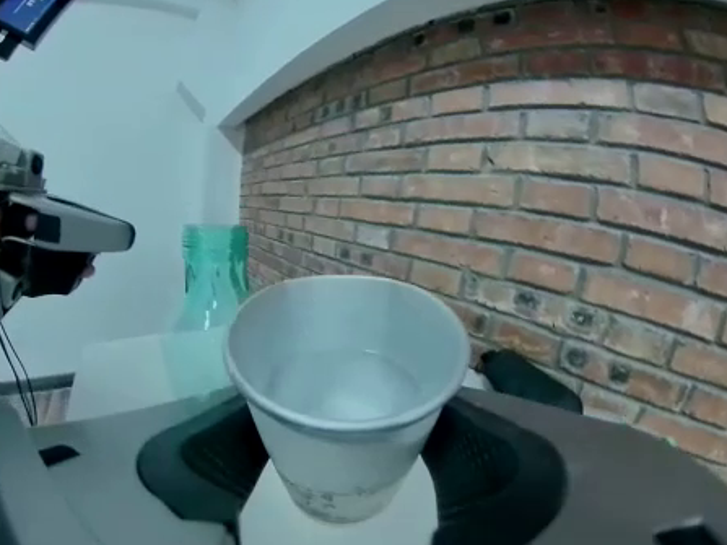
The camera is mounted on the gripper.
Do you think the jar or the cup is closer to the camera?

The cup.

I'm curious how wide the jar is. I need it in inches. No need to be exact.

2 inches.

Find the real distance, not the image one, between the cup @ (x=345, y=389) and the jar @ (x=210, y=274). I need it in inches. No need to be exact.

6 inches.

